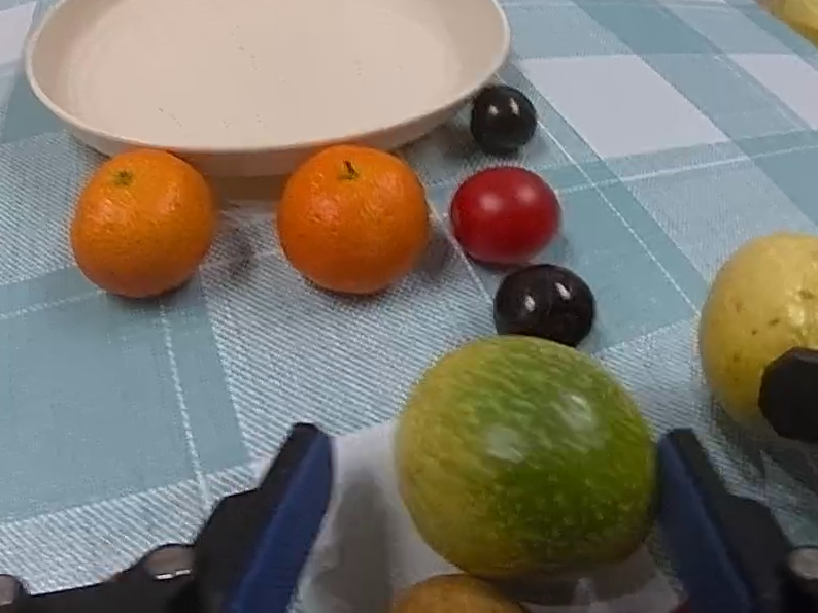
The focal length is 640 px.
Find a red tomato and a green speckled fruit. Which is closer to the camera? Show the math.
Red tomato: at (506, 214), depth ≈ 17.3 cm
Green speckled fruit: at (522, 455), depth ≈ 9.9 cm
Comparison: 9.9 < 17.3
Closer: green speckled fruit
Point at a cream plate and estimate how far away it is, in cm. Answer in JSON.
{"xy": [242, 52], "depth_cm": 24.2}
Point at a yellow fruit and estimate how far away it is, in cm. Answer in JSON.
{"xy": [780, 293], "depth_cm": 12.4}
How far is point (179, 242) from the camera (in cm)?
14.5
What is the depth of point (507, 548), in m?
0.099
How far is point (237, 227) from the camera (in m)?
0.182
